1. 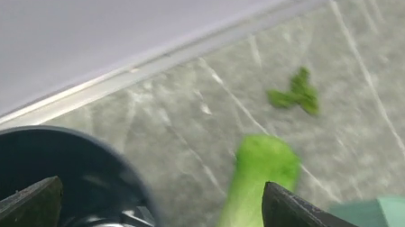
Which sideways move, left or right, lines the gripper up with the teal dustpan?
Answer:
right
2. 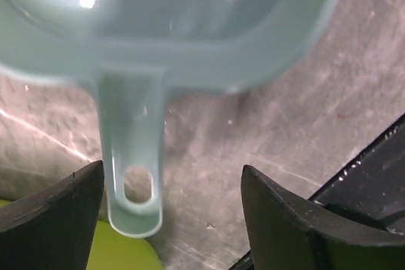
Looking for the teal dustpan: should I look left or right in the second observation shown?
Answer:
left
